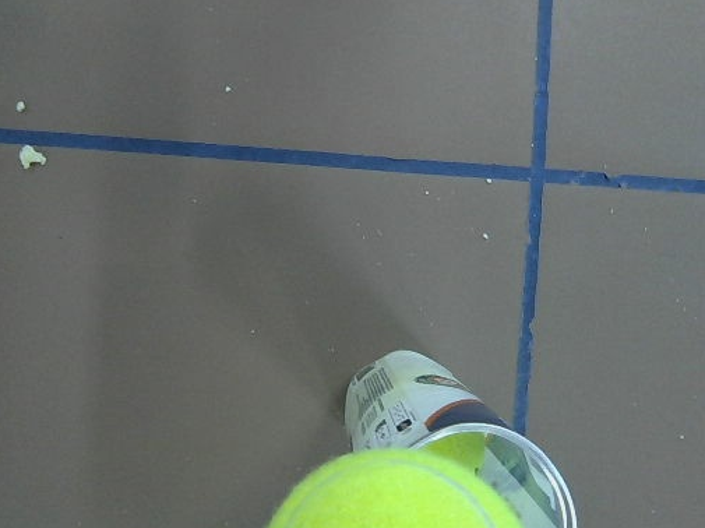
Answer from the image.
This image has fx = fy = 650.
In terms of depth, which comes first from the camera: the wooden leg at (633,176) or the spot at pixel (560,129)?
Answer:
not in frame
does the held ball at (395,527) sit further than 10 cm away from the lens
Answer:
yes
